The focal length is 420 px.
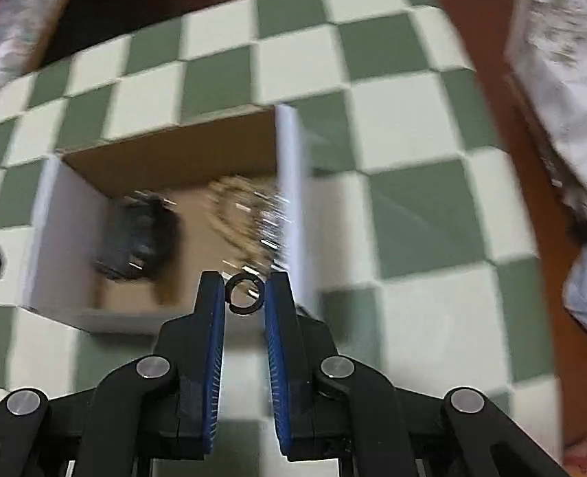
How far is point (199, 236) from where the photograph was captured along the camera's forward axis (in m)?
0.31

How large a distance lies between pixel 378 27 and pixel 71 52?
1272 millimetres

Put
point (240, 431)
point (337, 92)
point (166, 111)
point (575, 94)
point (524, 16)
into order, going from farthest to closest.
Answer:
point (524, 16)
point (575, 94)
point (166, 111)
point (337, 92)
point (240, 431)

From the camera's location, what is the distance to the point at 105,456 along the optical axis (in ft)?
0.18

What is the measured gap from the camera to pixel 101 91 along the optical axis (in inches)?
15.68

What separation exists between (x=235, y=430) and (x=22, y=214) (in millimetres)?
295

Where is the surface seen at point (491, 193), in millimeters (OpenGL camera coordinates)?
(137, 27, -270)

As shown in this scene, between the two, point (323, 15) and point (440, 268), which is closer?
point (440, 268)

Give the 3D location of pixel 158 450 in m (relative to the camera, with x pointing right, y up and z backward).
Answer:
(-0.023, -0.040, -0.068)

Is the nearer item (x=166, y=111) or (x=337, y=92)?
(x=337, y=92)

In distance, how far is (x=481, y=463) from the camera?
0.181ft

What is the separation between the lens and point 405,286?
0.862 feet

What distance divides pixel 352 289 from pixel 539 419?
152 mm

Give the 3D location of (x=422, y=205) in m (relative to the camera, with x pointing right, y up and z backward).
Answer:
(0.088, 0.020, -0.279)

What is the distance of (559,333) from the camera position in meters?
0.60

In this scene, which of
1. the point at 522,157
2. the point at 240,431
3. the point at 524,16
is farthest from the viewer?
the point at 522,157

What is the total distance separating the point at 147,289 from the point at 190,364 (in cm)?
23.5

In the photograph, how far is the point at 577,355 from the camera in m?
0.58

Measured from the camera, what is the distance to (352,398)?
0.07 metres

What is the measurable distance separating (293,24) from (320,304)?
0.867 ft

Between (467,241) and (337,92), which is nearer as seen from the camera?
(467,241)

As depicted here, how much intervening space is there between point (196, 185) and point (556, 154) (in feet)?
1.86

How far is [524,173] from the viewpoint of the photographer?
2.371ft
